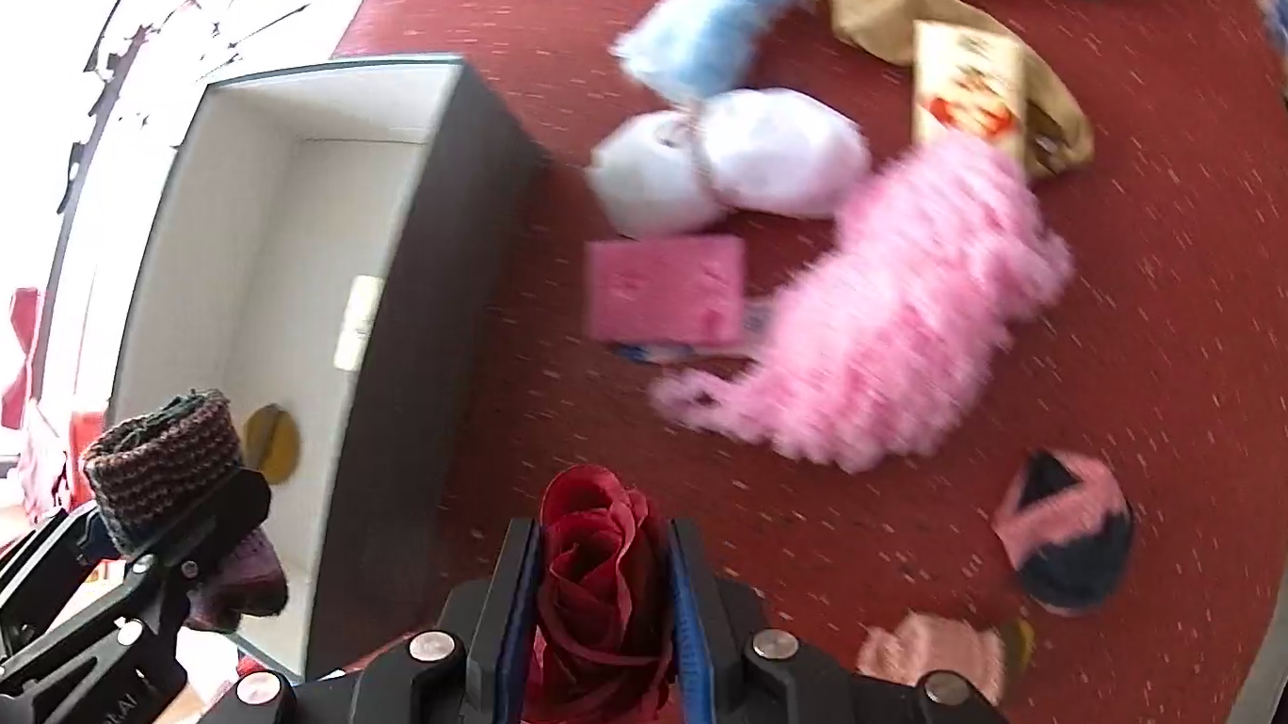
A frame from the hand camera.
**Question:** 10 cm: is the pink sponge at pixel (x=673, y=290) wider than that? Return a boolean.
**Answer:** False

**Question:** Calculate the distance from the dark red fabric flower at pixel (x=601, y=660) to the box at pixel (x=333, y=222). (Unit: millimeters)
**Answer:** 321 mm.

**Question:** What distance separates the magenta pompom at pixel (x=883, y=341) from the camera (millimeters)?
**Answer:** 179 mm.

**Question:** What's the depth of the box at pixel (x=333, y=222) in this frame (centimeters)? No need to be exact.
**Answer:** 32 cm.

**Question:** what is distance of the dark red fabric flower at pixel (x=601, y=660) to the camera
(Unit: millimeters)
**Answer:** 97 mm.

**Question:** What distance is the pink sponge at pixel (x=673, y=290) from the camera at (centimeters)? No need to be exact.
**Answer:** 24 cm.

